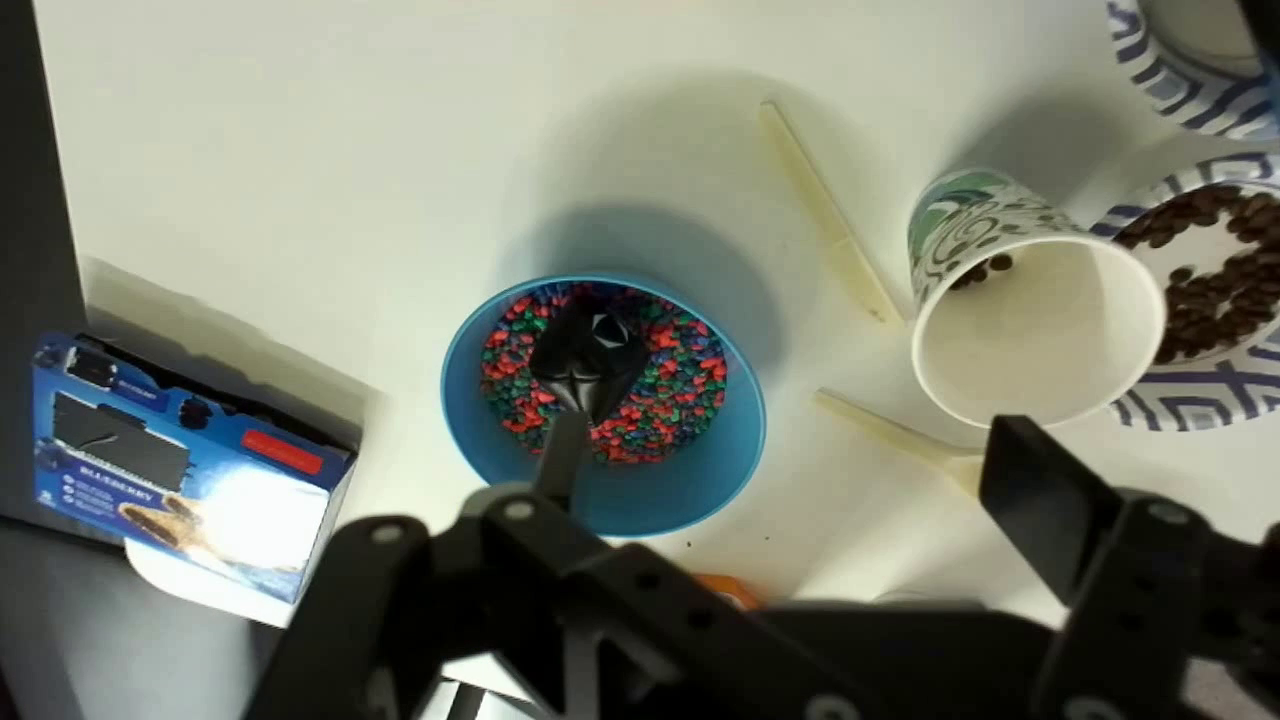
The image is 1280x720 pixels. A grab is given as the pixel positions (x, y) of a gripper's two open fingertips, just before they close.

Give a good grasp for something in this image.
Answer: [[519, 323], [663, 373]]

